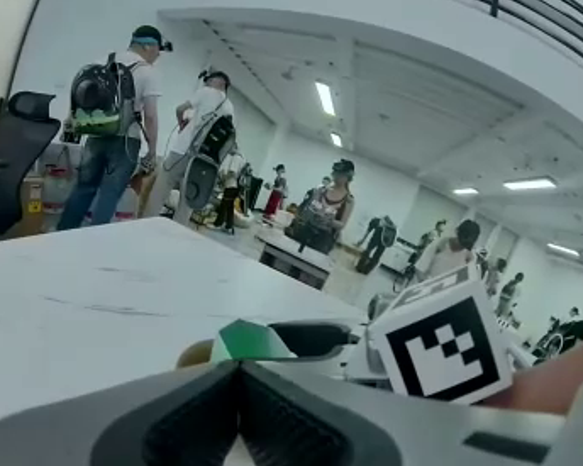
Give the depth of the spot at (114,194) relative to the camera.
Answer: I'd say 1.44 metres.
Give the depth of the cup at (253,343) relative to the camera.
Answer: I'd say 0.23 metres.
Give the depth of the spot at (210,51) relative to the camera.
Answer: I'd say 3.07 metres.
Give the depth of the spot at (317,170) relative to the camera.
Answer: I'd say 5.23 metres.
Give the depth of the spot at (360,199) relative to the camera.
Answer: I'd say 5.26 metres.
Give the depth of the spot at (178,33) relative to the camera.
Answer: I'd say 2.43 metres.
